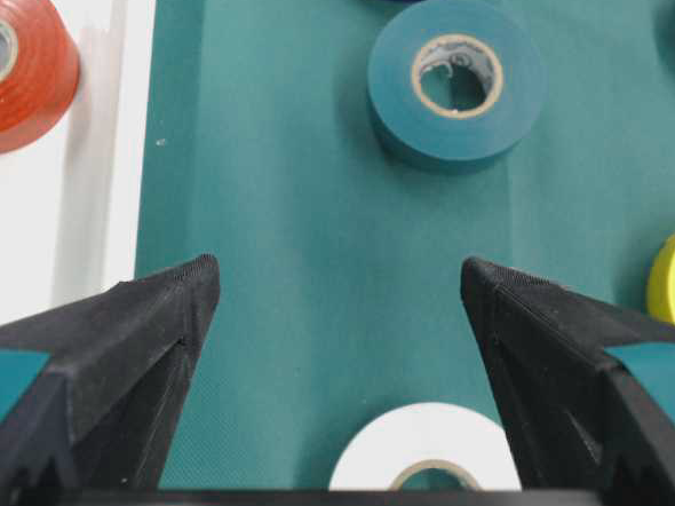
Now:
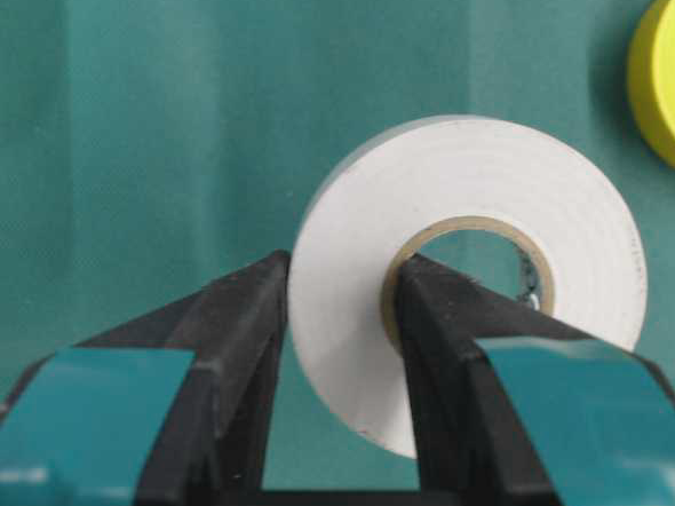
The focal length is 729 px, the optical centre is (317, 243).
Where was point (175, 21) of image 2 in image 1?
[275, 255]
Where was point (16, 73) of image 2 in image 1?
hidden
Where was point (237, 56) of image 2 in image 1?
[324, 284]
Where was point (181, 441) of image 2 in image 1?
on the gripper
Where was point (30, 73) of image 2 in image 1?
hidden
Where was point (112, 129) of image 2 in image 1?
[219, 342]
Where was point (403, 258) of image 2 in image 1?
moved
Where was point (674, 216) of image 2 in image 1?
out of view
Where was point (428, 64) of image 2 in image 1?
hidden
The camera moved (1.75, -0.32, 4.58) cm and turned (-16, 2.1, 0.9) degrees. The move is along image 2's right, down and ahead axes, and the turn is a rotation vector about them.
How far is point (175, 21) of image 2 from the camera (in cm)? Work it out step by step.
In image 1: (275, 255)
Lens distortion: small
Without the rotation = (275, 255) rotated by (16, -2.1, -0.9) degrees = (245, 48)
Parallax in x = 245 - 175 = 70 px
Pixels from centre = 245 - 317 = -72 px
Depth = (focal length * move right - pixels from centre * move ahead) / parallax = (729 * 1.75 - (-72) * 4.58) / 70 = (1275.75 - (-329.76)) / 70 = 1605.51 / 70 = 22.9 cm
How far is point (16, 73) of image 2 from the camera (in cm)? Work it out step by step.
In image 1: hidden, so can't triangulate
Depth ≈ 23.0 cm
